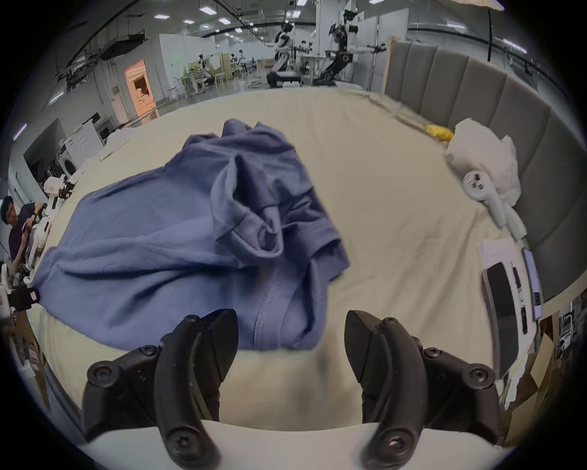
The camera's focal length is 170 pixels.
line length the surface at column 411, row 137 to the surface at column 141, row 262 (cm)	58.2
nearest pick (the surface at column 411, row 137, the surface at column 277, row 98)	surface at column 411, row 137
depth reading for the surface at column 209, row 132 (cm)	32.6
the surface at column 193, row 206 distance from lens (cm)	24.0
